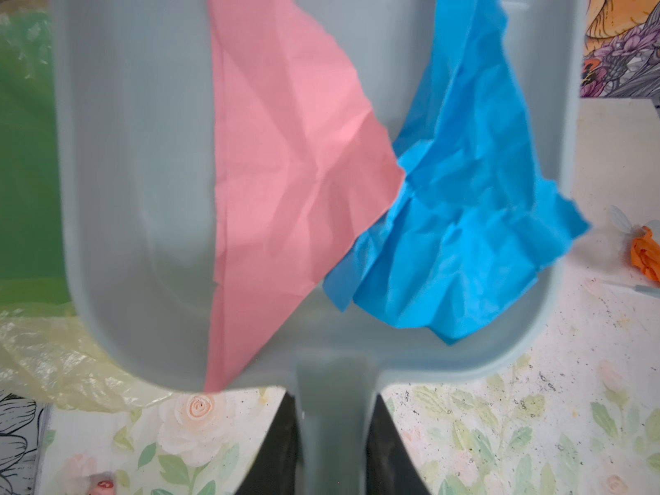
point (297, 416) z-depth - 0.081 m
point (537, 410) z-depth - 0.412 m
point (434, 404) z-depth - 0.402 m
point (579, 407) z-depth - 0.419 m
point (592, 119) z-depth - 0.561 m
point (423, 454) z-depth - 0.385 m
